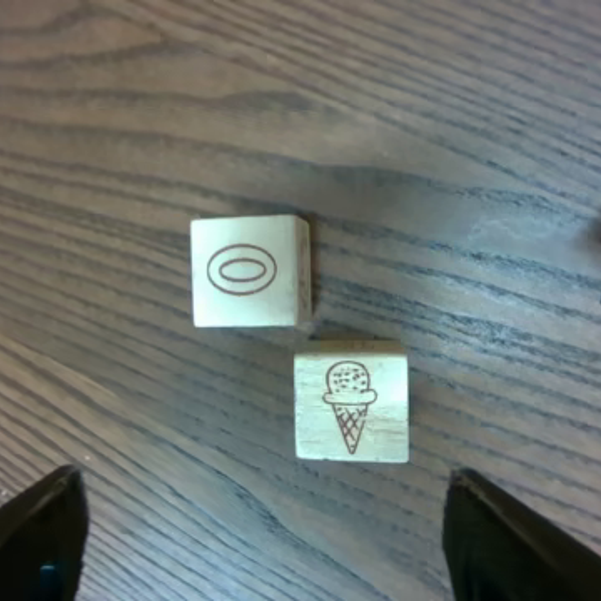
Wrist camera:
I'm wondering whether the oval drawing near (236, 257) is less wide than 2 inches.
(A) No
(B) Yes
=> (B) Yes
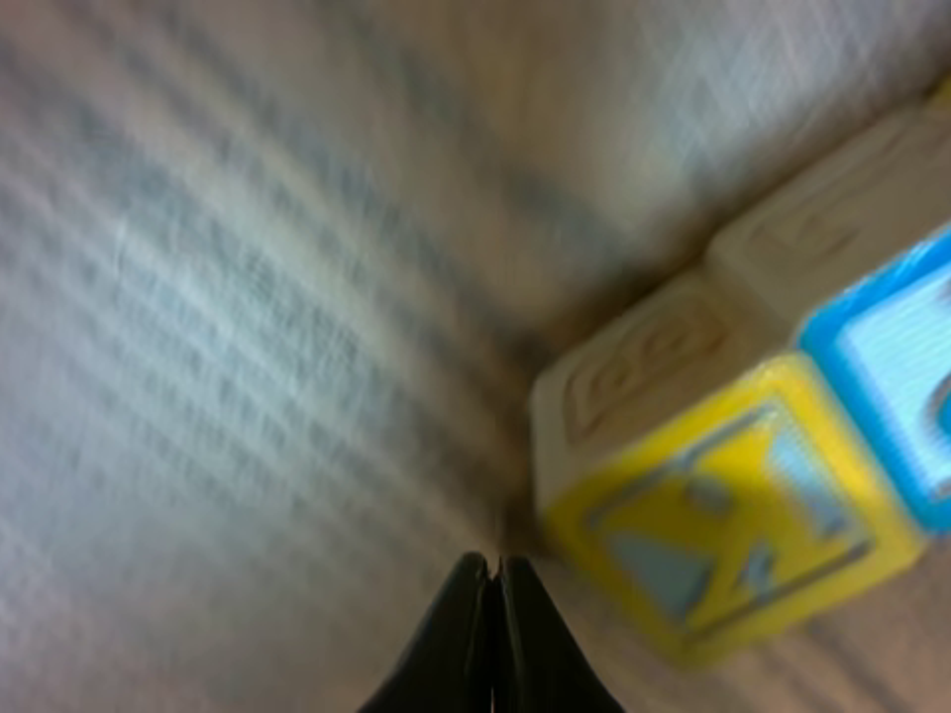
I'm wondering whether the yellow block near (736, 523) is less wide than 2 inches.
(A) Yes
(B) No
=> (A) Yes
